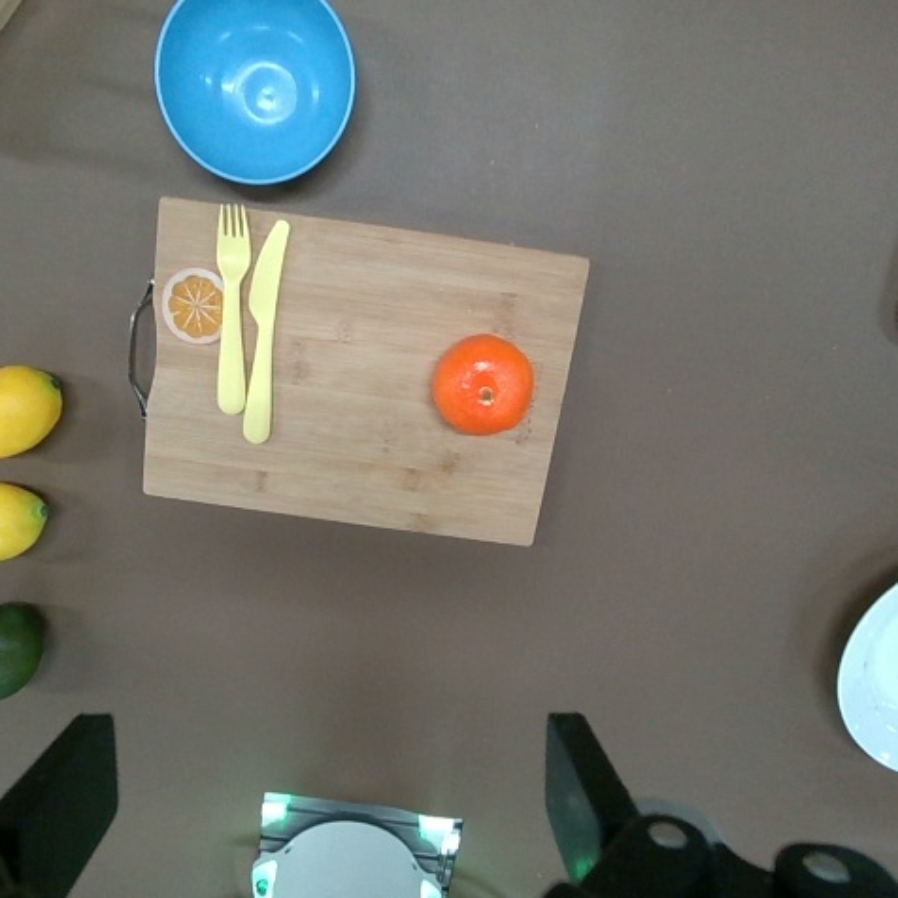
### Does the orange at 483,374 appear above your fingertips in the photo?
yes

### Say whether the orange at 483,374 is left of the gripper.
no

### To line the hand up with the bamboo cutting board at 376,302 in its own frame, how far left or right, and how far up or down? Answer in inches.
0.3 to the right; 5.6 up

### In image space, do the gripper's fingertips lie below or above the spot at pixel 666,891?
above

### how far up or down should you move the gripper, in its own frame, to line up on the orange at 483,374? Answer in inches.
3.4 up

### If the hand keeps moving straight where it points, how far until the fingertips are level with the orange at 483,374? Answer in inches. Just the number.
14.5

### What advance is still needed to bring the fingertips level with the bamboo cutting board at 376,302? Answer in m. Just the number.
0.414

